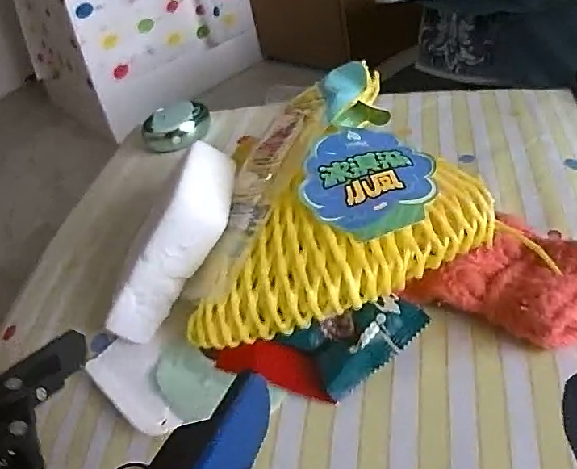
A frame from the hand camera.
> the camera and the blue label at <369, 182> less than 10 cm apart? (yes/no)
no
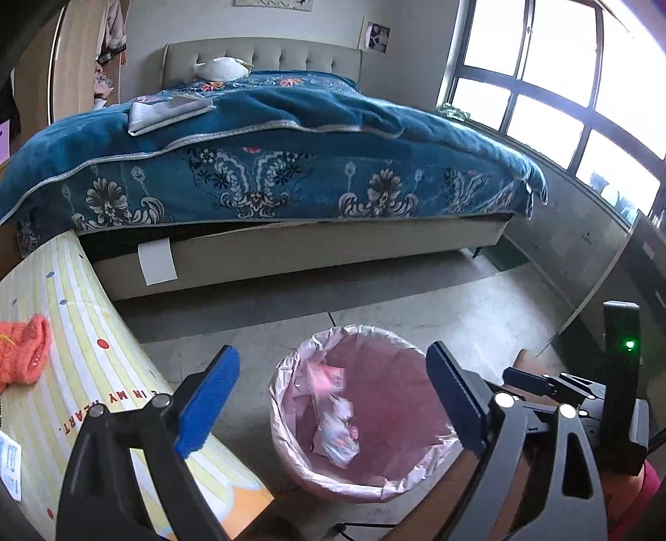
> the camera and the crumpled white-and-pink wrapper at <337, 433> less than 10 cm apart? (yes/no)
no
